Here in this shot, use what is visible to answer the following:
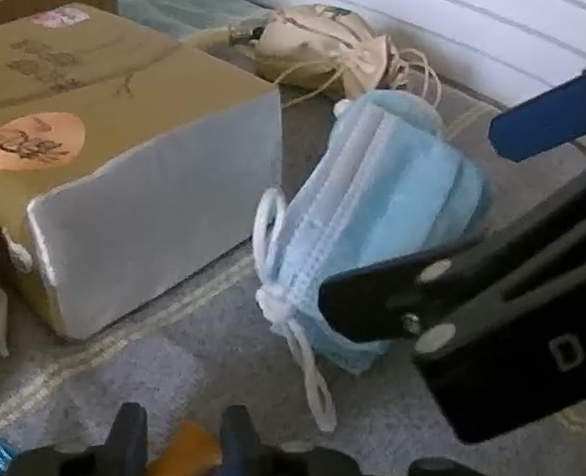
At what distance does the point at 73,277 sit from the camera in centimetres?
17.9

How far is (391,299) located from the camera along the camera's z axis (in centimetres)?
14.7

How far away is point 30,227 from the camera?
0.530ft

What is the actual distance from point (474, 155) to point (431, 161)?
3.92 inches

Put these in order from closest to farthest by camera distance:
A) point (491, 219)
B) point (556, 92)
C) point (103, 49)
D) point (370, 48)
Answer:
point (556, 92) < point (103, 49) < point (491, 219) < point (370, 48)

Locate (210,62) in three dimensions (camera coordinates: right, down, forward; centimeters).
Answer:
(-2.8, -6.3, 22.1)

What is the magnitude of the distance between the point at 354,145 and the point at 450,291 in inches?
3.85

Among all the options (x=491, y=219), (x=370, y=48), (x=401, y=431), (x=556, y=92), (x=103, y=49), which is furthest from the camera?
(x=370, y=48)

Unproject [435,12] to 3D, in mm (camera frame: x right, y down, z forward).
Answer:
(89, -135, 362)

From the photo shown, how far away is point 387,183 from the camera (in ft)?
0.65

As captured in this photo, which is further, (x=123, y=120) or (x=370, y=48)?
(x=370, y=48)

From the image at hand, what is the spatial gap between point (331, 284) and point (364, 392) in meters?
0.05

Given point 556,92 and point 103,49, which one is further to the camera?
point 103,49

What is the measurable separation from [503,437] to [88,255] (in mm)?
135

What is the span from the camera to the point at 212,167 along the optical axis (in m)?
0.20

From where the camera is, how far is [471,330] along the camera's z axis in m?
0.09

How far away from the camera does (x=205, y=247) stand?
0.720ft

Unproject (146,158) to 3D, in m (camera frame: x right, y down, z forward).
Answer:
(-0.042, -0.023, 0.180)

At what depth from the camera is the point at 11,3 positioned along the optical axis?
266 millimetres

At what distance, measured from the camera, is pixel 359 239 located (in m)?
0.19

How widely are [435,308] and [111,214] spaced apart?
3.96 inches

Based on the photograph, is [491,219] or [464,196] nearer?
[464,196]

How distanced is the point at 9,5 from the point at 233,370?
0.666 ft
